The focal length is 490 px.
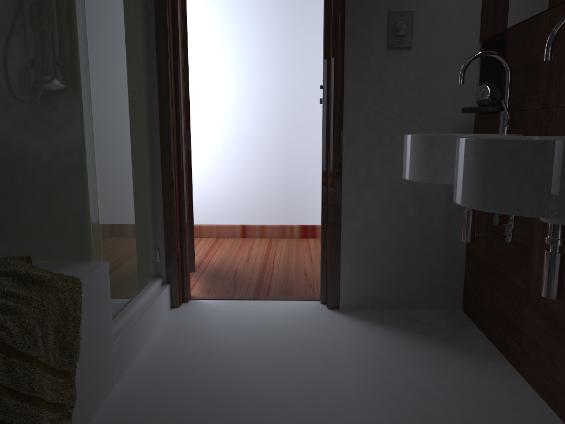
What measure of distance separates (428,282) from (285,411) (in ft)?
3.73

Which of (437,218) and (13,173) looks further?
(437,218)

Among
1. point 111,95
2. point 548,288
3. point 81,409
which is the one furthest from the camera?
point 111,95

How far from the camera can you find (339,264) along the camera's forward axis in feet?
7.88

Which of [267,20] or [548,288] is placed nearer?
[548,288]

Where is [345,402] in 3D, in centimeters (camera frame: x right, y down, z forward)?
(21, 63, 161)

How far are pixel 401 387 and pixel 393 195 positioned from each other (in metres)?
0.94

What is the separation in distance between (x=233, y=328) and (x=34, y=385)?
119 cm

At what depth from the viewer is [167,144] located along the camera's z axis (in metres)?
2.33

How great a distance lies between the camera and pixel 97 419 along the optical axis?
4.98 ft

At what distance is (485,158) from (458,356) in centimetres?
110

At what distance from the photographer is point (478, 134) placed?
197 centimetres

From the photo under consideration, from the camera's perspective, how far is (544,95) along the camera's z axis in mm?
1622

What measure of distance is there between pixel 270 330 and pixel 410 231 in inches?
32.3

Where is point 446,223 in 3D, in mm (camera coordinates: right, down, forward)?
(789, 57, 2352)

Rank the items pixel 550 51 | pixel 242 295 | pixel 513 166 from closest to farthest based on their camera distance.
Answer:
pixel 513 166 < pixel 550 51 < pixel 242 295

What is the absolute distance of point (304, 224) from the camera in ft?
13.1

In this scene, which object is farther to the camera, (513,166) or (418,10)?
(418,10)

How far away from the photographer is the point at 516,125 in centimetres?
183

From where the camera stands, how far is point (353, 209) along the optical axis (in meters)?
2.36

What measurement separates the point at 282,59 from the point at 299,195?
1.07 metres

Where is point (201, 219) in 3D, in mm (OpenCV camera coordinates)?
(-662, 61, 4007)

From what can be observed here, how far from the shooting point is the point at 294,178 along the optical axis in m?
3.93
